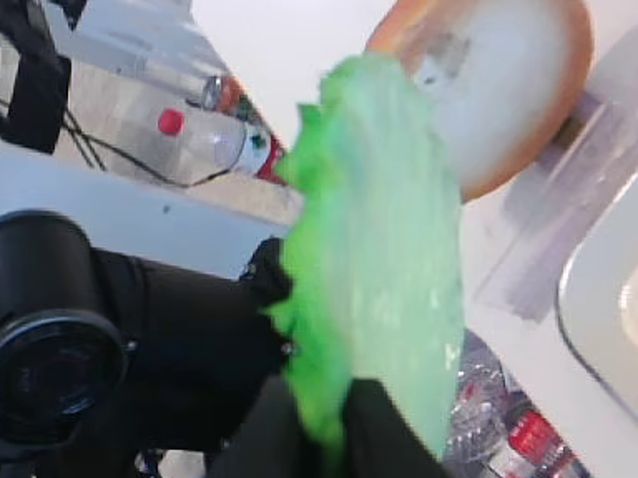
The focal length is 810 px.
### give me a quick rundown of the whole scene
A dark gripper at the bottom of the view is up against a bright green lettuce leaf over a white table. Behind the leaf is a round, pale bun-like item with a brown rim, and part of a light-colored dish shows at the right edge. Black robot hardware is on the left, with plastic bottles and cables in the background.

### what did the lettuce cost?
Can't tell from a photo

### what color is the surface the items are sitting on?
White tabletop

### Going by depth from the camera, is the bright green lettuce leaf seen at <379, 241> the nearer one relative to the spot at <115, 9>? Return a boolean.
True

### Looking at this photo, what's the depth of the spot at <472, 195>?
32.5 centimeters.

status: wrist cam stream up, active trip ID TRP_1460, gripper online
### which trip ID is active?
The active trip ID is TRP_1460.

